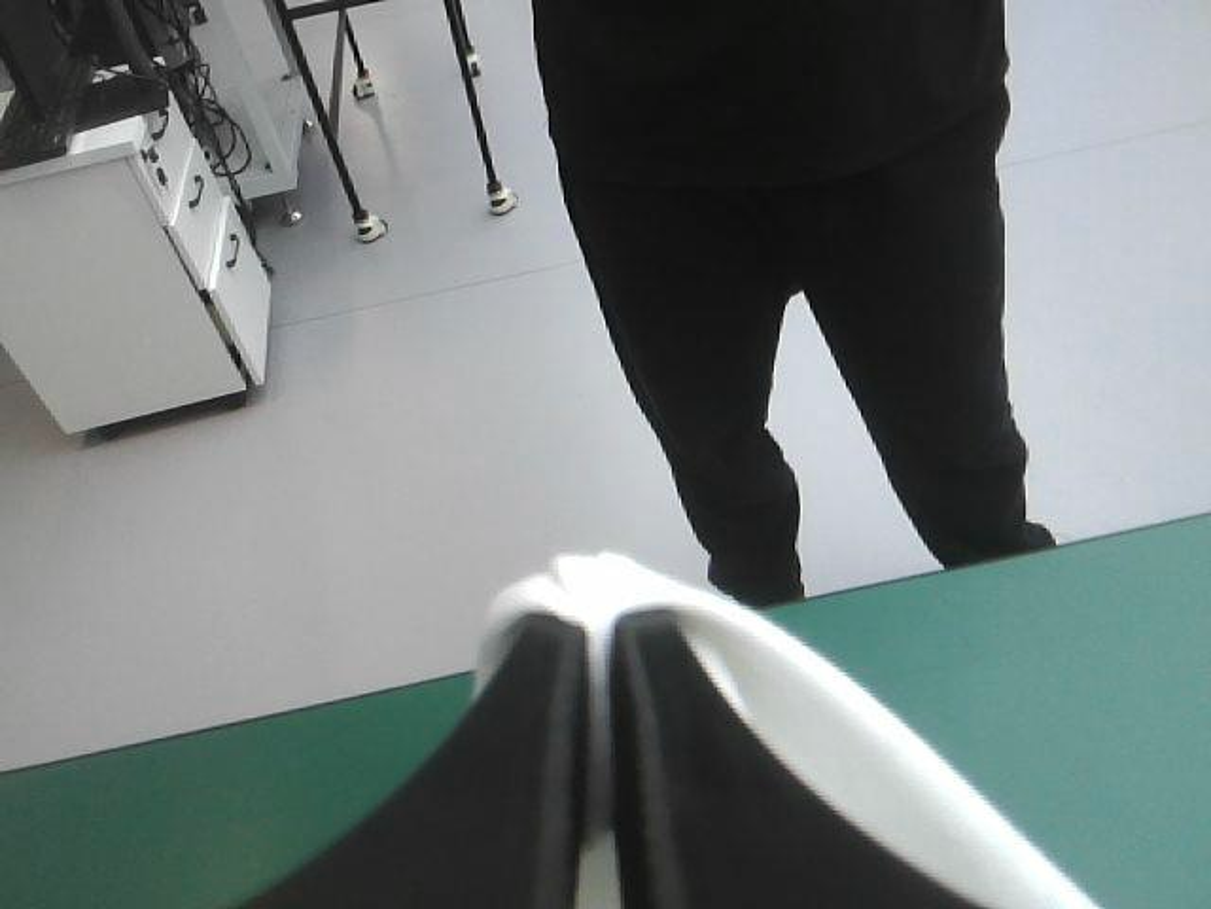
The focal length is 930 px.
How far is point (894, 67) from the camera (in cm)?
72.2
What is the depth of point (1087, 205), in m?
2.16
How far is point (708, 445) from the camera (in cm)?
107.9
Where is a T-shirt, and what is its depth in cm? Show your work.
Location: (704, 93)
Endpoints: (545, 92), (996, 92)
Size in the image = 996 − 545 = 451 px
True size ≈ 37.0 cm
Distance = focal length × true size ÷ size in the image = 930 × 37.0 ÷ 451 = 76.3 cm
